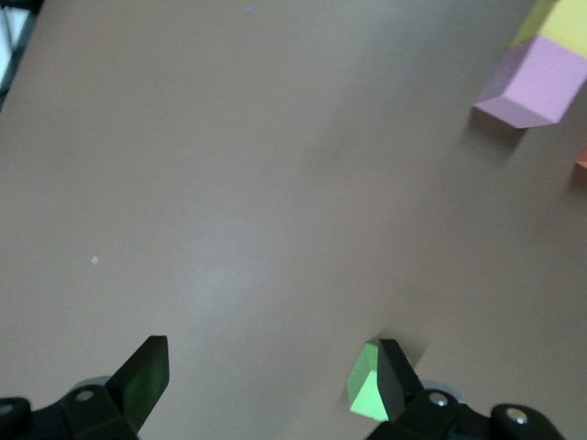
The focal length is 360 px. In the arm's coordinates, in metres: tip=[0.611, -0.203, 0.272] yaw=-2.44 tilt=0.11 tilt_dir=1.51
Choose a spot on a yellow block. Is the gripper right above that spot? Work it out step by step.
Yellow block: pixel (559, 20)
Where the gripper would land: (305, 236)
Gap right in the image: about 0.240 m
Gap up in the image: about 0.215 m
Image right, in the arm's axes = (cos(yaw), sin(yaw)) = (cos(-2.44), sin(-2.44)) = (-0.764, -0.645)
Image up, in the arm's axes = (-sin(yaw), cos(yaw)) = (0.645, -0.764)
Move = gap right * image right + gap up * image up = 0.240 * (-0.764, -0.645) + 0.215 * (0.645, -0.764) = (-0.045, -0.319) m
New position = tip + move = (0.611, -0.203) + (-0.045, -0.319) = (0.566, -0.522) m
Length of the move = sqrt((-0.045)^2 + (-0.319)^2) = 0.322 m
Lined up (within 0.02 m)? 0.322 >= 0.02, so no
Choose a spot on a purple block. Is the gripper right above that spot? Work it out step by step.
Purple block: pixel (538, 77)
Where the gripper would land: (305, 236)
Gap right in the image: about 0.225 m
Gap up in the image: about 0.165 m
Image right, in the arm's axes = (cos(yaw), sin(yaw)) = (cos(-2.44), sin(-2.44)) = (-0.764, -0.645)
Image up, in the arm's axes = (-sin(yaw), cos(yaw)) = (0.645, -0.764)
Move = gap right * image right + gap up * image up = 0.225 * (-0.764, -0.645) + 0.165 * (0.645, -0.764) = (-0.065, -0.271) m
New position = tip + move = (0.611, -0.203) + (-0.065, -0.271) = (0.546, -0.474) m
Length of the move = sqrt((-0.065)^2 + (-0.271)^2) = 0.279 m
Lined up (within 0.02 m)? 0.279 >= 0.02, so no
